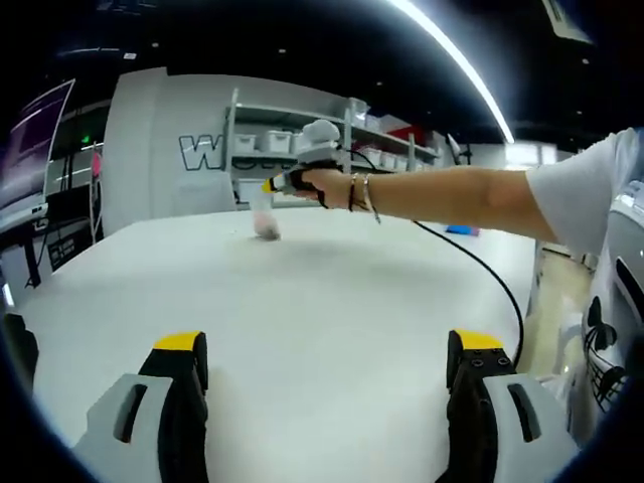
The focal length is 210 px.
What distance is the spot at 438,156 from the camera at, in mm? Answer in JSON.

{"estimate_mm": 3820}

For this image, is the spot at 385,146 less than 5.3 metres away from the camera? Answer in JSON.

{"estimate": true}

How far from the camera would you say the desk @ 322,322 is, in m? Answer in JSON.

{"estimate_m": 0.179}

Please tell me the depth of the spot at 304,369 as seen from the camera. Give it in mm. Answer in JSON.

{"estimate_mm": 123}

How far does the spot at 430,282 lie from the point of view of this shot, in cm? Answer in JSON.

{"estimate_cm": 26.2}

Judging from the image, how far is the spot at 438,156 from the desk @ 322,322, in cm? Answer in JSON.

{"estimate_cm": 473.3}

